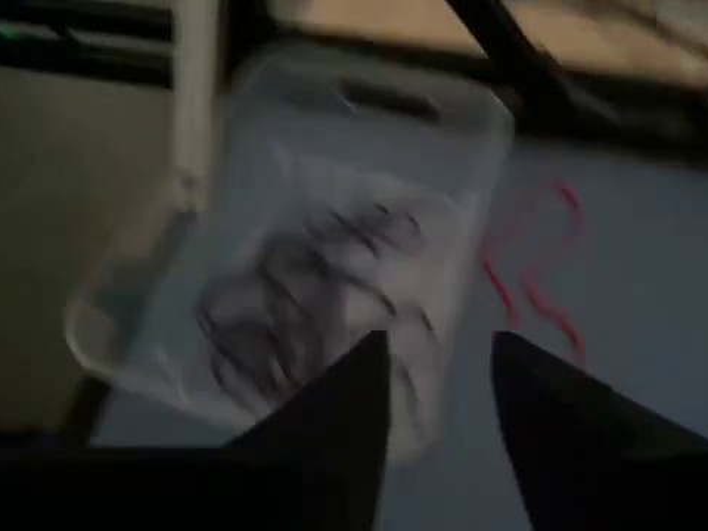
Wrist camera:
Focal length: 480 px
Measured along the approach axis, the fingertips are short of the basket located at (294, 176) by 21.9 cm.
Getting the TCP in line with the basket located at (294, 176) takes 8.0 cm to the left and 0.2 cm up.
